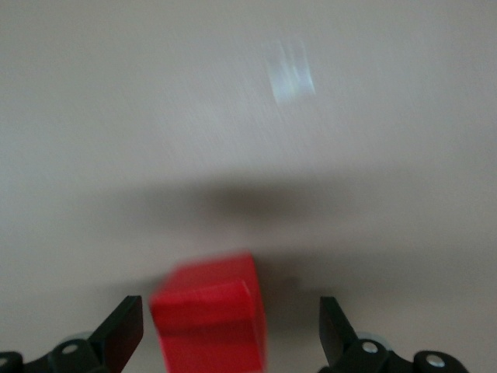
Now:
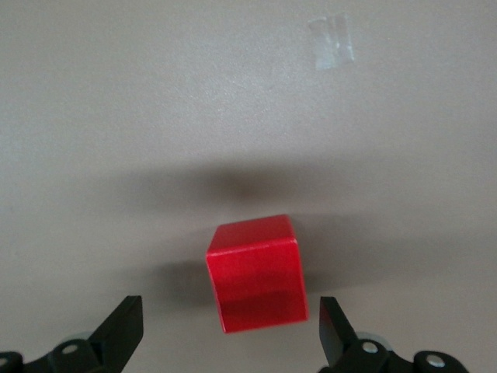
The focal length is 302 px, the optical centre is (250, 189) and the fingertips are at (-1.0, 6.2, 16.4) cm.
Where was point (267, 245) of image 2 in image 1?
[217, 289]
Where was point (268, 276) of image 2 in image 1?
[217, 322]
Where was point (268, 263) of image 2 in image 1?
[217, 308]
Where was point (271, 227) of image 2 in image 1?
[228, 267]
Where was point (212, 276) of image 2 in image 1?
[156, 320]
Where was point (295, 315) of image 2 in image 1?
[247, 365]
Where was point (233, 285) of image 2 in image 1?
[178, 331]
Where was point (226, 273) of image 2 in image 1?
[171, 318]
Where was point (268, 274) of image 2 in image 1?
[217, 320]
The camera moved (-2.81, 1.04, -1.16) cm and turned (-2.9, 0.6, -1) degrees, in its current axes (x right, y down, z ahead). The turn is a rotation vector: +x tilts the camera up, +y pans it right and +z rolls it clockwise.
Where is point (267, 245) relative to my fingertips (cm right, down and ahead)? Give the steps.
In image 1: (217, 289)
Lens distortion: small
With the camera's turn undone = (217, 289) rotated by (2.9, -0.6, 1) degrees = (213, 272)
Shift in x = 213 - 267 = -54 px
Pixels from centre = 213 - 250 = -37 px
Depth = (focal length × move right - pixels from centre × move ahead) / shift = (302 × (-2.81) - (-37) × (-1.16)) / (-54) = (-848.62 - 42.92) / (-54) = -891.54 / (-54) = 16.5 cm
Right of the camera = (x - centre x) × depth / focal length = (267 - 250) × 16.5 / 302 = 0.9 cm
Down from the camera = (y - centre y) × depth / focal length = (245 - 189) × 16.5 / 302 = 3.1 cm
From the fingertips = (right, down, depth) - fingertips = (0.9, 3.1, 16.5) - (-1.0, 6.2, 16.4) = (1.9, -3.1, 0.1) cm
Would closing now pinch that exact spot? no
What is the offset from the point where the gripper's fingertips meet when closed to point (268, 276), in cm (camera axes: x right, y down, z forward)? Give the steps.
In image 1: (217, 322)
Lens distortion: small
With the camera's turn undone = (217, 322) rotated by (2.9, -0.6, 1) degrees = (212, 304)
Shift in x = 212 - 268 = -56 px
Pixels from centre = 212 - 250 = -38 px
Depth = (focal length × move right - pixels from centre × move ahead) / shift = (302 × (-2.81) - (-38) × (-1.16)) / (-56) = (-848.62 - 44.08) / (-56) = -892.7 / (-56) = 15.9 cm
Right of the camera = (x - centre x) × depth / focal length = (268 - 250) × 15.9 / 302 = 0.9 cm
Down from the camera = (y - centre y) × depth / focal length = (276 - 189) × 15.9 / 302 = 4.6 cm
From the fingertips = (right, down, depth) - fingertips = (0.9, 4.6, 15.9) - (-1.0, 6.2, 16.4) = (1.9, -1.6, -0.5) cm
Would closing now pinch that exact spot? maybe
